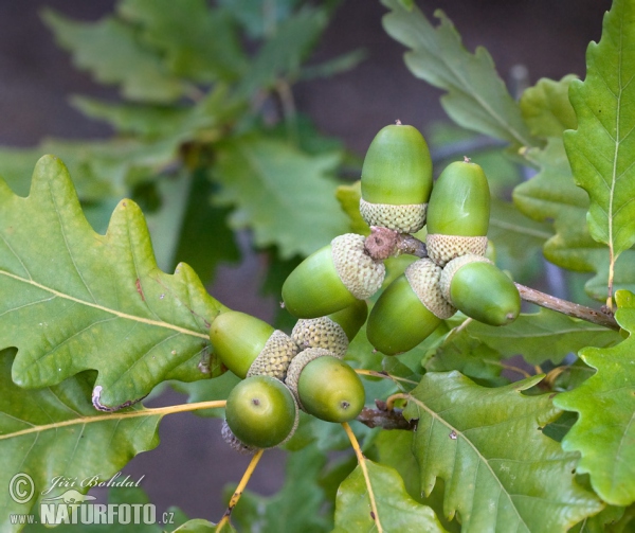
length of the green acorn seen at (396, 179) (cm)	2.9
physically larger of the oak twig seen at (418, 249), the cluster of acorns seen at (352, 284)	cluster of acorns
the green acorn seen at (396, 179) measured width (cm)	1.9
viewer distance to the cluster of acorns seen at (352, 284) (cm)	26.5
